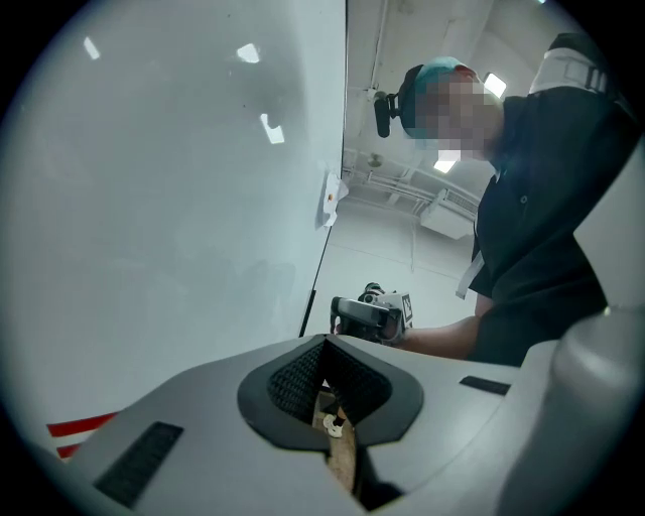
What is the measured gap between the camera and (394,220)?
2.893 meters

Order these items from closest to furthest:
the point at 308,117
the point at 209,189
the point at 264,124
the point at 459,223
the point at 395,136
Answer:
the point at 209,189, the point at 264,124, the point at 308,117, the point at 395,136, the point at 459,223

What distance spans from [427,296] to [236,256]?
292.6cm

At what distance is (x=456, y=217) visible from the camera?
2098 millimetres

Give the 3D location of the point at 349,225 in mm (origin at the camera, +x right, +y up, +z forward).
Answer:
(506, 622, 2858)

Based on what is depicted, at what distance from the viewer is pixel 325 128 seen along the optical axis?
314 mm

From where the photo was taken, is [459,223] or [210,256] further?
[459,223]

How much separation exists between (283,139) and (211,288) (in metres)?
0.203

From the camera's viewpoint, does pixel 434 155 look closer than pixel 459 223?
Yes

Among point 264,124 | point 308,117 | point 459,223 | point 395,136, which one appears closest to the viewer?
point 264,124

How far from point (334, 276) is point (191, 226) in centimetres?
239.0

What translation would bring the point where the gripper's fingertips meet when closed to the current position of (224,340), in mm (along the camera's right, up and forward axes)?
(-127, -47, 42)

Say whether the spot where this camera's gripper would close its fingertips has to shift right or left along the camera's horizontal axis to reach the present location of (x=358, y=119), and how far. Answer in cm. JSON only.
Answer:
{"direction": "right", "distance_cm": 44.1}

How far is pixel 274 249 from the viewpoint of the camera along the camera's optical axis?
0.811ft

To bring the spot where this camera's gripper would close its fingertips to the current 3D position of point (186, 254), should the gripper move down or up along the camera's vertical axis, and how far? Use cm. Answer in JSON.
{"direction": "up", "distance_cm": 5.6}

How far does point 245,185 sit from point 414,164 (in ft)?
8.723

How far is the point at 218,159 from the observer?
9.4cm

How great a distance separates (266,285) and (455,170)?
9.718ft

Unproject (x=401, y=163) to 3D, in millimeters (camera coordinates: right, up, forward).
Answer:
(1123, 1341, 1828)

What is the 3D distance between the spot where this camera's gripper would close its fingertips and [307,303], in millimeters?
597

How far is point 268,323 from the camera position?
28.9 cm

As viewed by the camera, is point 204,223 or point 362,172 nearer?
point 204,223

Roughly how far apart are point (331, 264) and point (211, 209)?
244.3 centimetres

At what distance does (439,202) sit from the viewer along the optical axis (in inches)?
81.24

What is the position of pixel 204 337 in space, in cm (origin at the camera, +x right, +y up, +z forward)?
(-11.8, -8.0, 11.9)

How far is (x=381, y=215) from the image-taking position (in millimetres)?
2940

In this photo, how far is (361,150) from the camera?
6.256 feet
